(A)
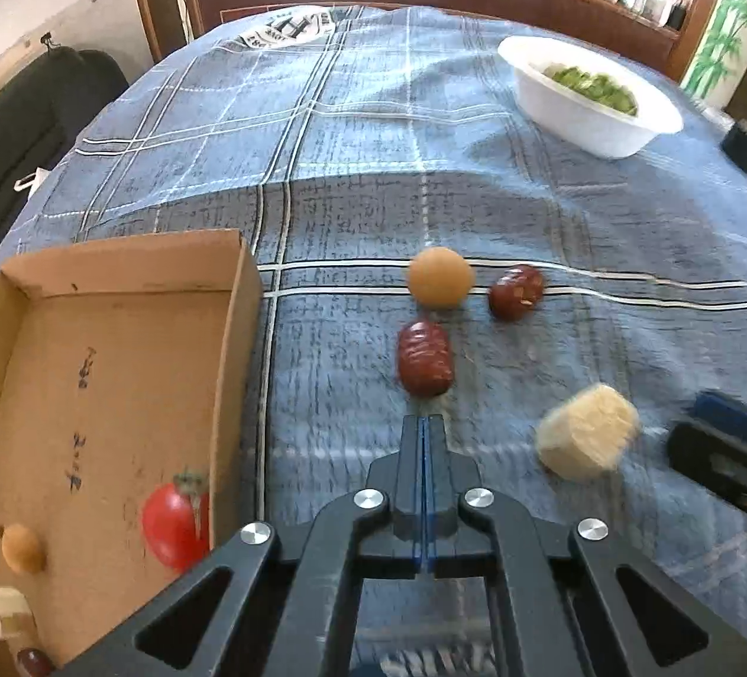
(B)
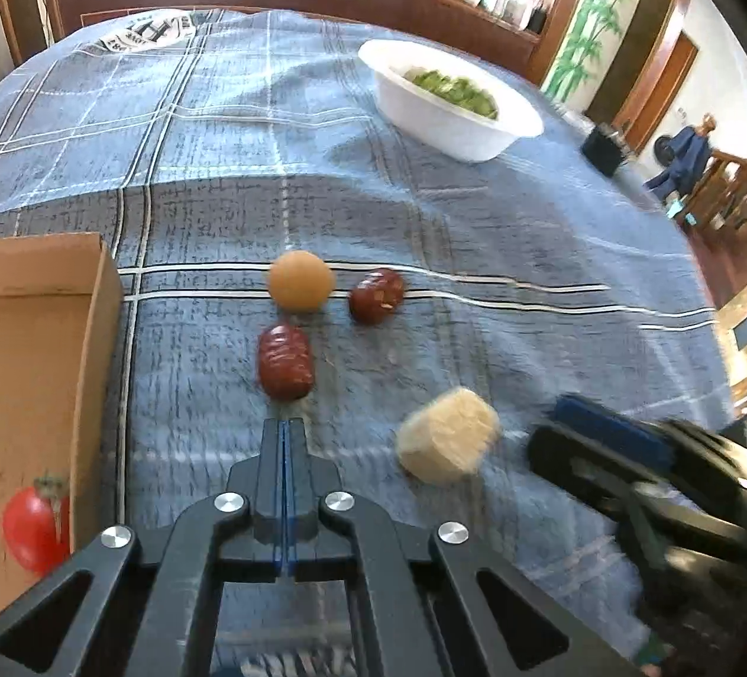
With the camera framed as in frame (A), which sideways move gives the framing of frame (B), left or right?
right

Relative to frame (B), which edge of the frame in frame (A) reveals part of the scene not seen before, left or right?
left

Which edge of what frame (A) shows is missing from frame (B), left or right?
left

